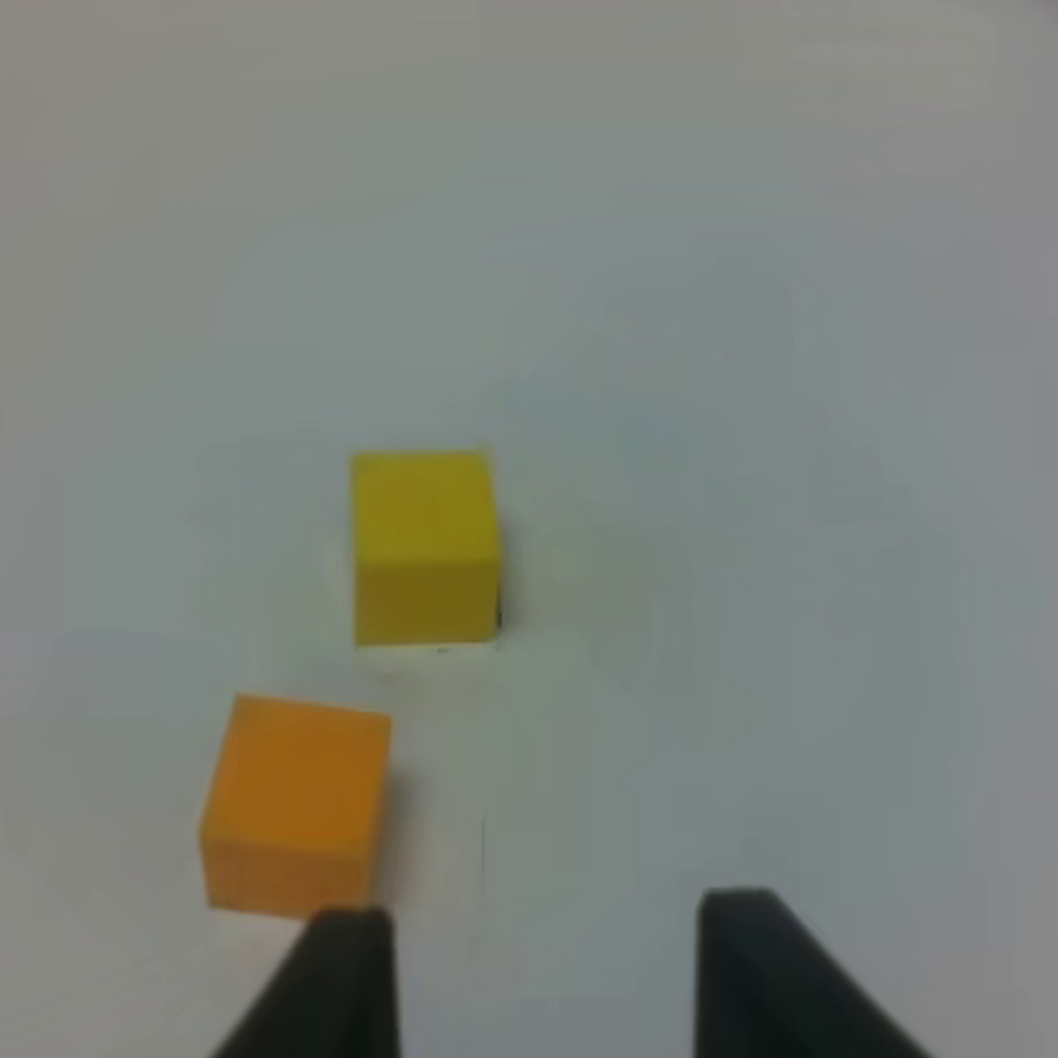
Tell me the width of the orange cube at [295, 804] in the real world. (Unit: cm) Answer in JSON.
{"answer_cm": 4.2}
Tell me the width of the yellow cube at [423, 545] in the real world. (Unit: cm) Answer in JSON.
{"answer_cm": 4.0}
